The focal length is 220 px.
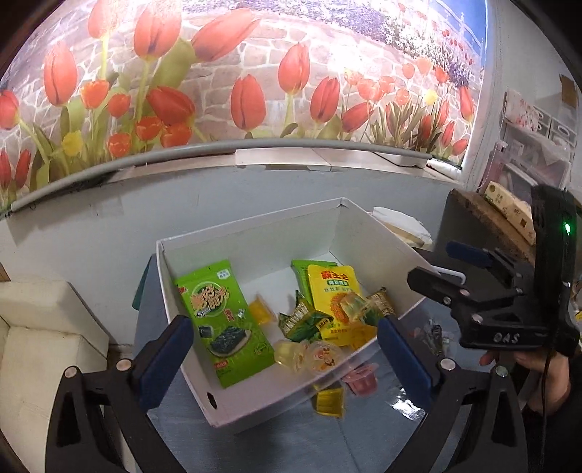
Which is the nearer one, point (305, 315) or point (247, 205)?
point (305, 315)

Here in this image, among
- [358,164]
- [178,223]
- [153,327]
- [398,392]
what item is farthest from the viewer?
[358,164]

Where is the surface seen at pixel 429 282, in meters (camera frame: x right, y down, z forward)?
(0.099, 0.021, 0.133)

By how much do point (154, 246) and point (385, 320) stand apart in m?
0.504

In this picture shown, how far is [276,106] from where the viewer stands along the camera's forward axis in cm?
33.1

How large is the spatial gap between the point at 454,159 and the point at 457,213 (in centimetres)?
21.2

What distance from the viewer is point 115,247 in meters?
0.420

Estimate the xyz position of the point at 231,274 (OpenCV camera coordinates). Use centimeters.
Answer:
(-7.2, 2.9, 27.9)

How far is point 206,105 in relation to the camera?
0.290m

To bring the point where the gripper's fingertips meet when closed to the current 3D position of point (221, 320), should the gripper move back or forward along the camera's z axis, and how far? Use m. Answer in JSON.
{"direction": "forward", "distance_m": 0.117}

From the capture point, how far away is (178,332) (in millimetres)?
90

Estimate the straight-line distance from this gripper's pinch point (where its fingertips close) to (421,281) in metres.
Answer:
0.099

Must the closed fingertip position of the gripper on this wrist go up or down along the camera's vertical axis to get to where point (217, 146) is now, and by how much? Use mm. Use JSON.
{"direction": "up", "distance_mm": 215}

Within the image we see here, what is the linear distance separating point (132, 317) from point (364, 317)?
2.276 feet

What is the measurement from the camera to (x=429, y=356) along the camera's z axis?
0.226 ft

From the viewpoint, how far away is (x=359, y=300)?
296 millimetres

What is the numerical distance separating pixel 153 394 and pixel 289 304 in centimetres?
27.3

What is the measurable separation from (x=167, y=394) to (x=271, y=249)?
250mm

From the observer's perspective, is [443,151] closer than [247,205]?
No

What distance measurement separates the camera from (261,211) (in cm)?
47.5

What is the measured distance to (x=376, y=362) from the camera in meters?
0.263

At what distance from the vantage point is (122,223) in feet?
1.291

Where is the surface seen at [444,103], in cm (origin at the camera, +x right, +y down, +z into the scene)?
(44.2, -41.6, 40.5)

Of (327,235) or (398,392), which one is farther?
(327,235)

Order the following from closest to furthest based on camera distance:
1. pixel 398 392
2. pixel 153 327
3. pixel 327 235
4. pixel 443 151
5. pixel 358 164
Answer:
pixel 398 392
pixel 153 327
pixel 327 235
pixel 358 164
pixel 443 151

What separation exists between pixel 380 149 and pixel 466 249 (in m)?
0.360

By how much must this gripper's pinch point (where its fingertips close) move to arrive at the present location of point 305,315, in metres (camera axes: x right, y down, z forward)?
(0.023, 0.043, 0.134)
